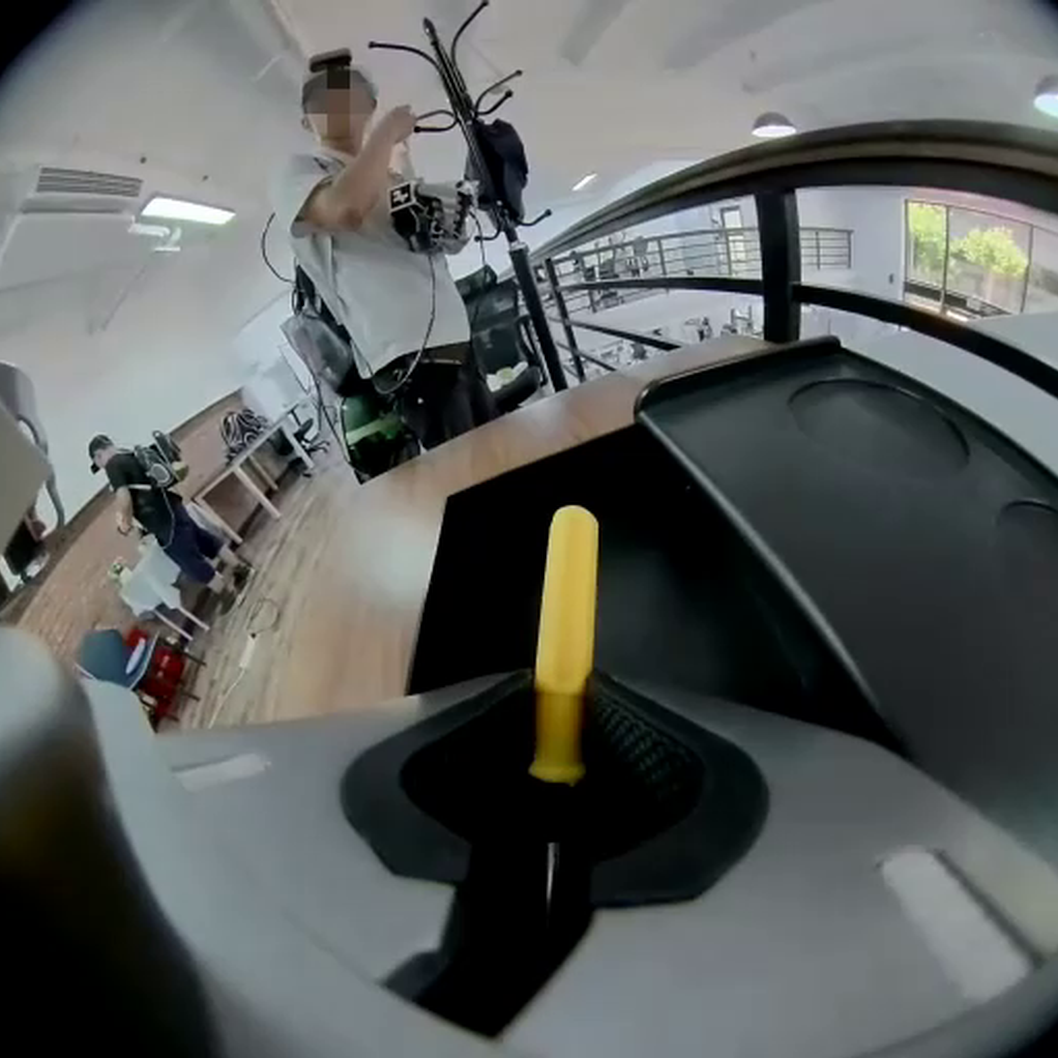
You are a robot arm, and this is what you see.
The true width of the yellow handle is 1.9 centimeters.
